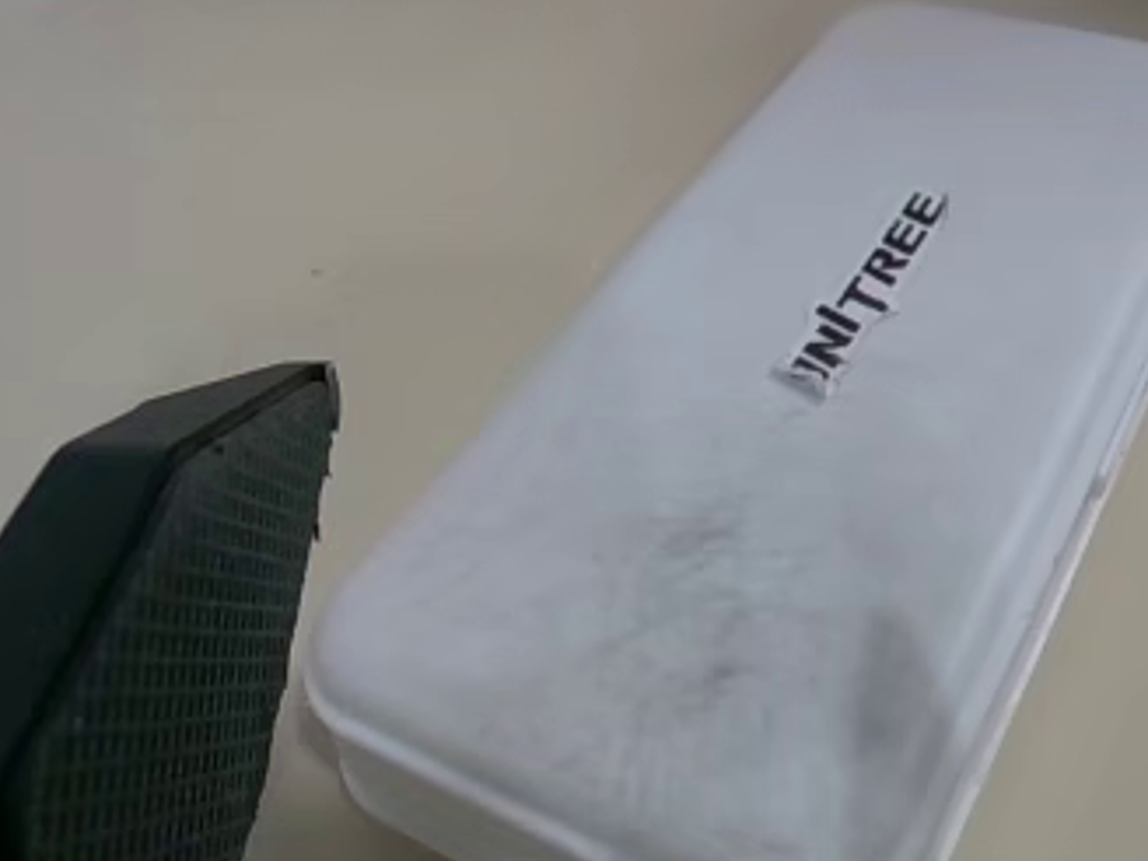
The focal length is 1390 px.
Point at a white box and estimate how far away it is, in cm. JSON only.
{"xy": [684, 659], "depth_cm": 13.7}
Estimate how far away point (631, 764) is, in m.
0.129
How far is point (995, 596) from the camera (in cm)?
14.1
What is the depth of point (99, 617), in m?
0.065
